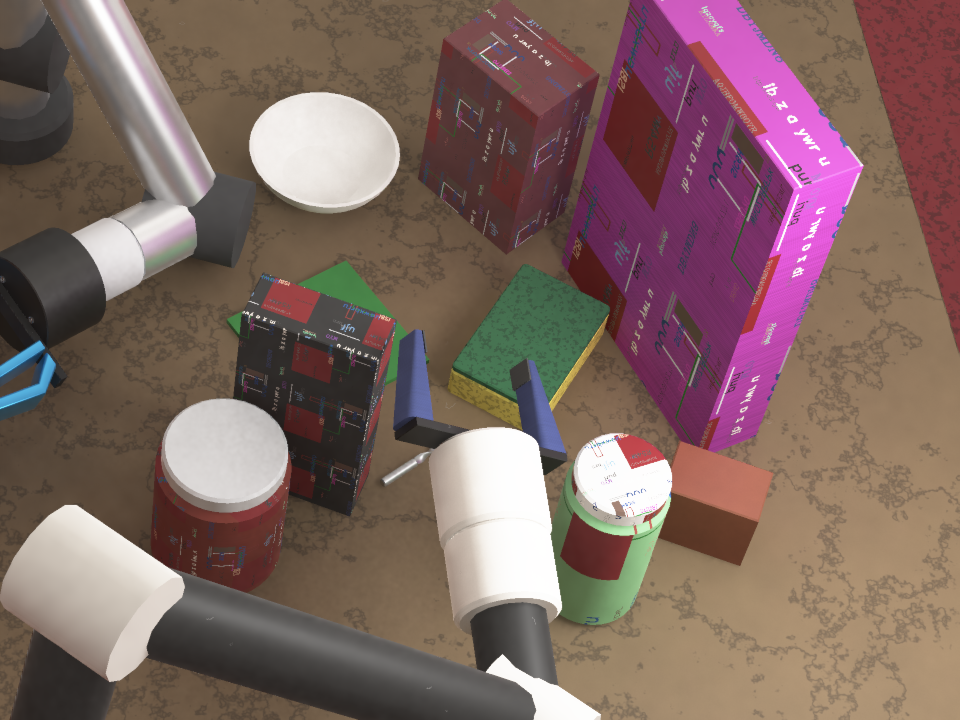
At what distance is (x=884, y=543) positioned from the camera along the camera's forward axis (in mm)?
1784

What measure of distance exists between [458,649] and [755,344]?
0.29 meters

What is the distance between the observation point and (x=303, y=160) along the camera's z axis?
1912mm

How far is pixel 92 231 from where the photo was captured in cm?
174.3

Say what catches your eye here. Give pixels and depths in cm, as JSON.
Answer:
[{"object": "jar", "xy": [221, 493], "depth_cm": 159.0}]

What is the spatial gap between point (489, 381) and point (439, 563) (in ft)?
0.46

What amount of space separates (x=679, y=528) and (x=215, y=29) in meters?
0.56

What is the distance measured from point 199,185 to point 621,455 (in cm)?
37.5

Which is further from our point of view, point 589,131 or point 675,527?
point 589,131

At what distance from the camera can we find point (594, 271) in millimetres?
1847

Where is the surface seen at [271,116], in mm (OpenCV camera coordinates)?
(-156, -183, 1899)

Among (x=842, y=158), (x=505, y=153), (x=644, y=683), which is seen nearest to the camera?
(x=842, y=158)

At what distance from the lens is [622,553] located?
1.63 meters

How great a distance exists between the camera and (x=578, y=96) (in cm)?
179.4

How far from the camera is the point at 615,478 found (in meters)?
1.61

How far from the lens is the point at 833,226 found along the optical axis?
1625 mm

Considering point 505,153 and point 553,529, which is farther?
point 505,153

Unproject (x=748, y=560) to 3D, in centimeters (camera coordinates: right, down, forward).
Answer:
(18.7, 13.9, 176.0)
